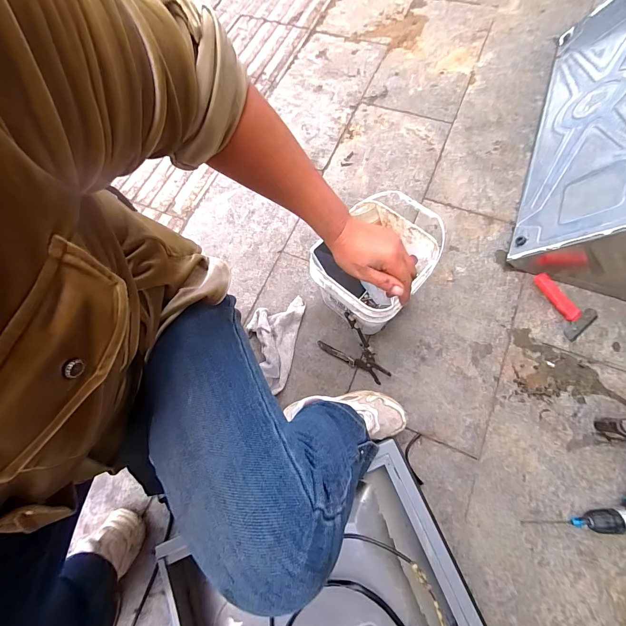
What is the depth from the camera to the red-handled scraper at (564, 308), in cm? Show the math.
Edge pixels: (534, 276), (587, 329)
Real size across the view ≈ 18.2 cm
Size in pixels = √((587 - 534)² + (329 - 276)²) = 75 px
Focal length ≈ 320 px
Depth = focal length · real size / size in pixels = 320 · 18.2 / 75 = 77.7 cm
